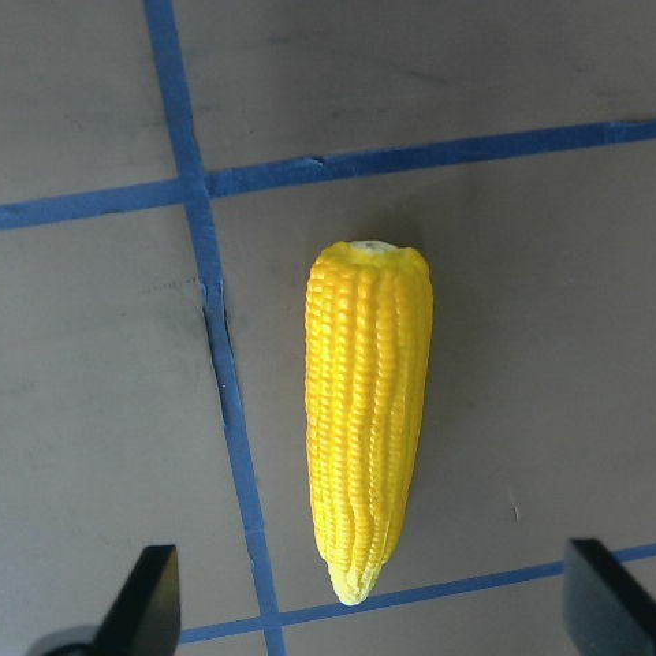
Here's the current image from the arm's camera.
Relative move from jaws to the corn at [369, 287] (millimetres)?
It needs 7 millimeters to the right, 65 millimeters up and 81 millimeters forward.
